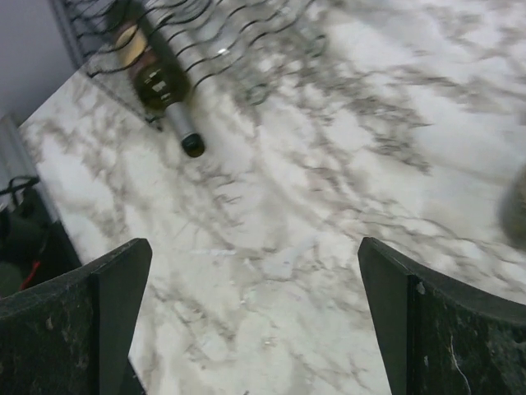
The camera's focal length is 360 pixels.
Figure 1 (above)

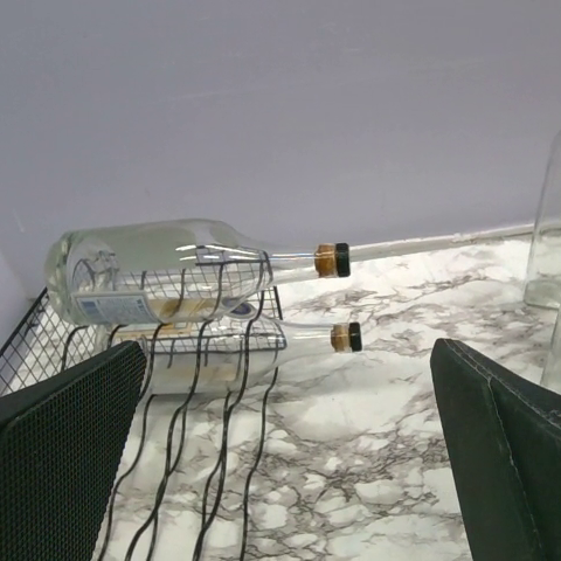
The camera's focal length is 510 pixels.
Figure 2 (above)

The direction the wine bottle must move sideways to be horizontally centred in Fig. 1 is right.
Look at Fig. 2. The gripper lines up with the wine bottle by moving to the left.
